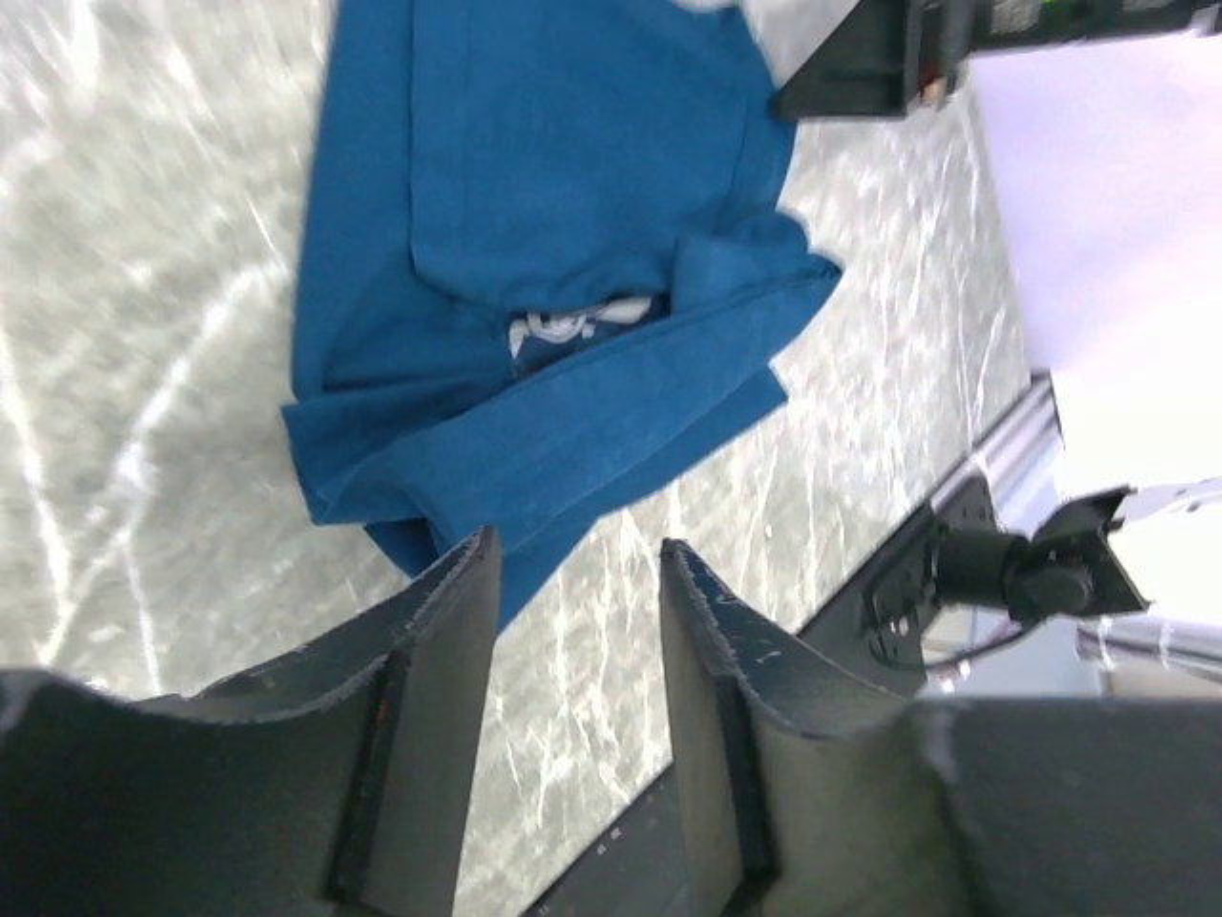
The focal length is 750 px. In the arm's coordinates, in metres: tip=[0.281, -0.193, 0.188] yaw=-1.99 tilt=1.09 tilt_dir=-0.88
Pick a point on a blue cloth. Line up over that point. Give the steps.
Blue cloth: pixel (558, 277)
Going straight down, the gripper lands at: (295, 520)
Gap right in the picture ≈ 0.102 m
Gap up in the picture ≈ 0.108 m
Picture right, in the arm's axes = (cos(yaw), sin(yaw)) = (cos(-1.99), sin(-1.99)) = (-0.407, -0.913)
Picture up, in the arm's axes = (-sin(yaw), cos(yaw)) = (0.913, -0.407)
Move = gap right × picture right + gap up × picture up = 0.102 × (-0.407, -0.913) + 0.108 × (0.913, -0.407) = (0.057, -0.137) m
Goal = tip + move = (0.281, -0.193) + (0.057, -0.137) = (0.338, -0.330) m
Length of the move = √(0.057² + (-0.137)²) = 0.148 m
Lined up before moving (within 0.02 m)? 0.148 ≥ 0.02, so no
